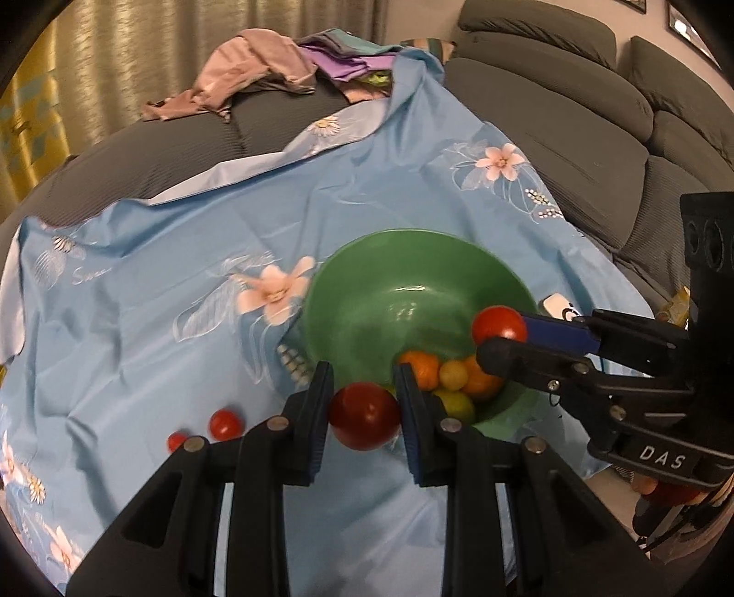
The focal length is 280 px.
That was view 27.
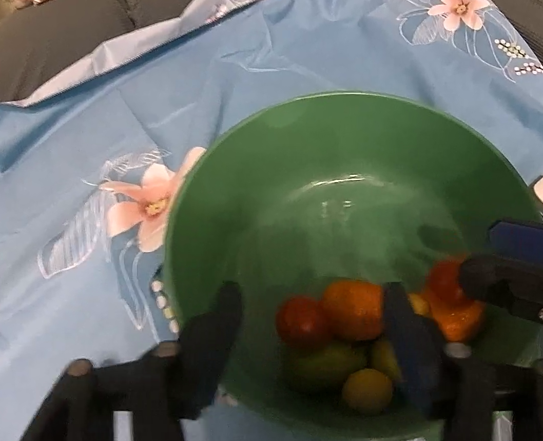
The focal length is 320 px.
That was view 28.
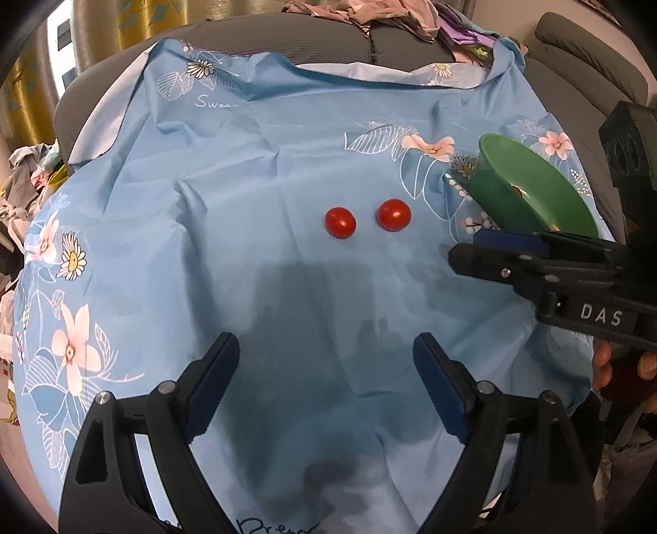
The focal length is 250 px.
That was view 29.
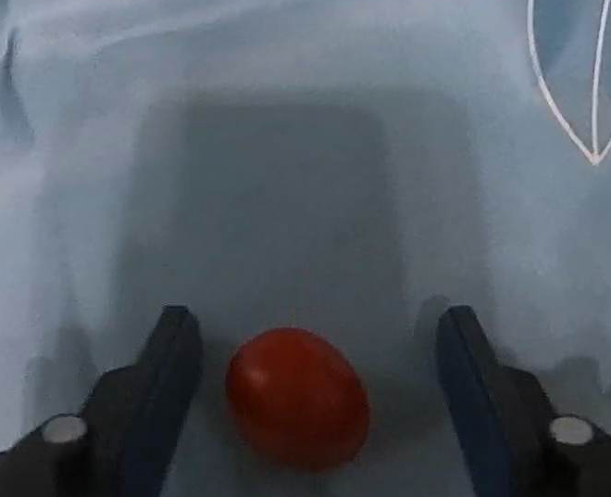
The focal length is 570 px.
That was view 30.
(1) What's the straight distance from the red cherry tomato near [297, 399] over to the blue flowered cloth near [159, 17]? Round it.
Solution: It's about 10 centimeters.
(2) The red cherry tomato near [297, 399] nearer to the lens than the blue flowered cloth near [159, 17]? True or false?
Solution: True
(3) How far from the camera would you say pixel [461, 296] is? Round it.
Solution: It's about 13 centimeters away.
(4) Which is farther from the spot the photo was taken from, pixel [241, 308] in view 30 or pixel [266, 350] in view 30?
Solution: Pixel [241, 308] in view 30 is further.
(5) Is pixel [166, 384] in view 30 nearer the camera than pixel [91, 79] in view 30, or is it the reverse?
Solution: Pixel [166, 384] in view 30 is the nearer one.
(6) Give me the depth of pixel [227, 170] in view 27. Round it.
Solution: It's roughly 44 centimeters from the lens.
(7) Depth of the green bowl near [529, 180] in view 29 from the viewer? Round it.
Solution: It's about 28 centimeters away.
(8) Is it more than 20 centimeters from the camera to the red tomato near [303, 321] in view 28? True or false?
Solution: False
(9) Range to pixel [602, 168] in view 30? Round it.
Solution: Its depth is about 14 centimeters.
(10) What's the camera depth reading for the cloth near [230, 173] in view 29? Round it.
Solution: The camera is 24 centimeters from the cloth near [230, 173] in view 29.
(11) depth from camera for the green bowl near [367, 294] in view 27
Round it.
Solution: 30 centimeters or so.
